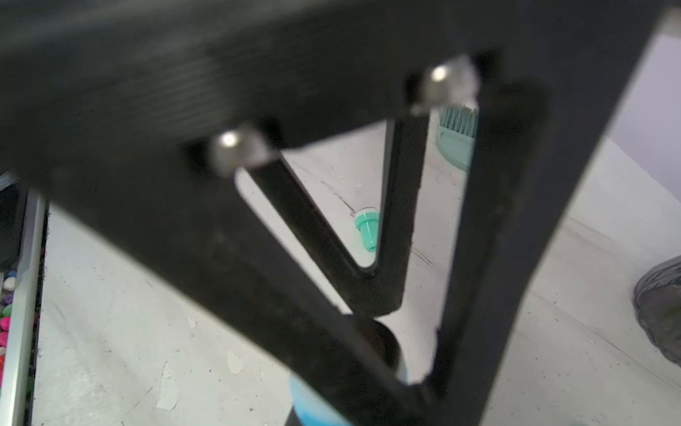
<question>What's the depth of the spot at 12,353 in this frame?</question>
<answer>Approx. 25.1 centimetres.</answer>
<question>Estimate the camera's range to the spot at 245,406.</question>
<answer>Approx. 25.1 centimetres.</answer>
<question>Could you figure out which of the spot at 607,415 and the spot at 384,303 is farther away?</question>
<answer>The spot at 607,415.</answer>
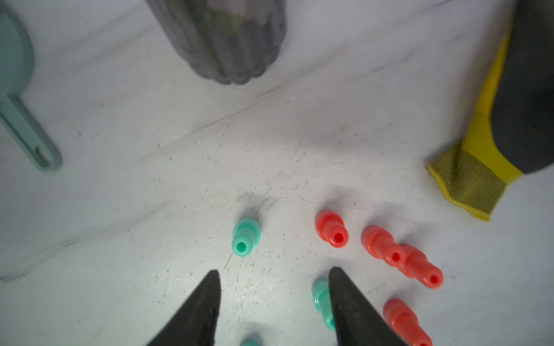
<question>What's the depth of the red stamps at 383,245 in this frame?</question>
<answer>Approx. 16.7 centimetres.</answer>
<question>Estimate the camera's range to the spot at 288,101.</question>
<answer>Approx. 19.7 centimetres.</answer>
